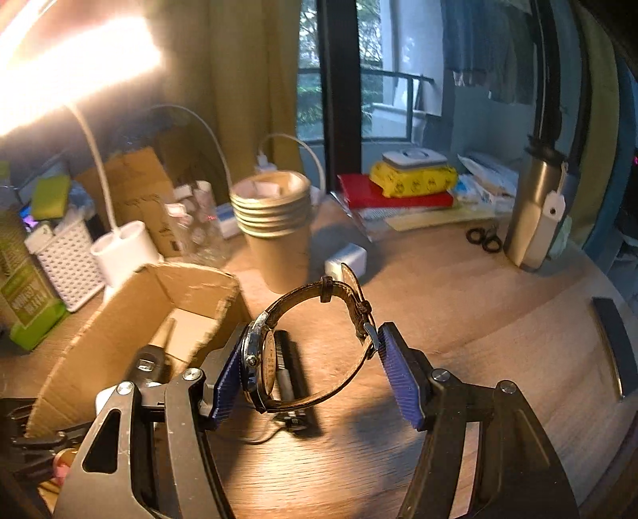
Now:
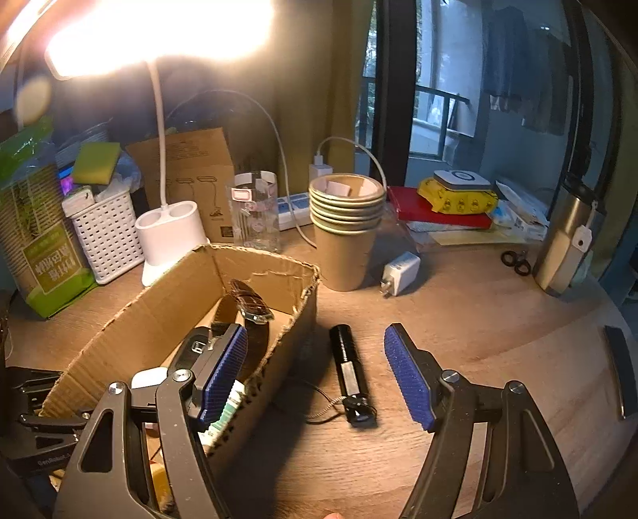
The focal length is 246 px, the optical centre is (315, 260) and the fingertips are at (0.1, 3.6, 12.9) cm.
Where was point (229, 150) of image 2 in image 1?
[164, 167]
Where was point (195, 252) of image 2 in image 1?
[137, 273]
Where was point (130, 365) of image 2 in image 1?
[94, 385]
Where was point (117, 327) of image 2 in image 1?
[76, 353]
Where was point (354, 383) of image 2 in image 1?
[290, 391]
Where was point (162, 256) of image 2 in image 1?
[119, 278]
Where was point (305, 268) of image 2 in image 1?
[228, 278]
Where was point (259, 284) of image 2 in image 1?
[197, 297]
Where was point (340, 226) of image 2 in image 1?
[266, 229]
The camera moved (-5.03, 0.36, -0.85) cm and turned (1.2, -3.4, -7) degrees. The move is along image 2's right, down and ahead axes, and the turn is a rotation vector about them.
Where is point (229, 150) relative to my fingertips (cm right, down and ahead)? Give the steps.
Match in image 1: (164, 167)
Lens distortion: too large to triangulate
Depth ≈ 26.4 cm
Right of the camera ≈ -10.4 cm
Down from the camera ≈ -13.4 cm
Offset = (right, down, depth) - fingertips = (-10.4, -13.4, 26.4) - (0.1, 3.6, 12.9) = (-10.5, -17.0, 13.5) cm
Between the fingers? no
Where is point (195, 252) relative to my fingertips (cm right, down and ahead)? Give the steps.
Match in image 1: (137, 273)
Lens distortion: too large to triangulate
Depth ≈ 21.6 cm
Right of the camera ≈ -11.6 cm
Down from the camera ≈ -0.8 cm
Offset = (right, down, depth) - fingertips = (-11.6, -0.8, 21.6) - (0.1, 3.6, 12.9) = (-11.7, -4.4, 8.7) cm
Between the fingers? no
